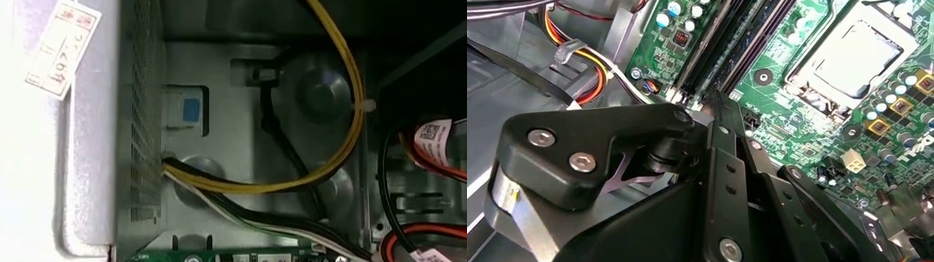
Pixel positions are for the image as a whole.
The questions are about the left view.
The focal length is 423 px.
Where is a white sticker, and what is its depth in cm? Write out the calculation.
Location: (62, 47)
Opposite edges: (43, 88), (81, 4)
Span in the image = sqrt((81 - 43)**2 + (88 - 4)**2) = 92 px
Physical span ~ 1.4 cm
Depth = focal length * physical span / span in the image = 423 * 1.4 / 92 = 6.4 cm
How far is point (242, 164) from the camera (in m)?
0.221
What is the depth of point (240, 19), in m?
0.195
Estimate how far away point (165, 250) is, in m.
0.210
